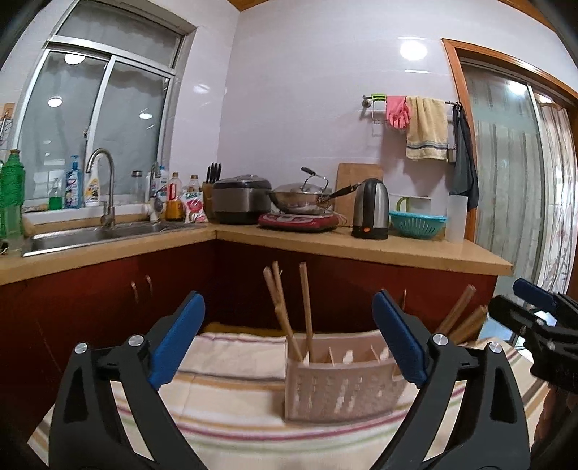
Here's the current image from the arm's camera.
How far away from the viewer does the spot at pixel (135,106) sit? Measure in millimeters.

1055 mm

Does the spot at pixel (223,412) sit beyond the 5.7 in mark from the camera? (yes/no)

yes

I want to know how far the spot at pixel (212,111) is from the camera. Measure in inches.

59 in

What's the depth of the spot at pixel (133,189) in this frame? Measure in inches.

43 in

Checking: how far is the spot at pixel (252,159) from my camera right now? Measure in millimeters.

1494 mm

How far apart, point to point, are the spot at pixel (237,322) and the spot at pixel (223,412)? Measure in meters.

0.73 m

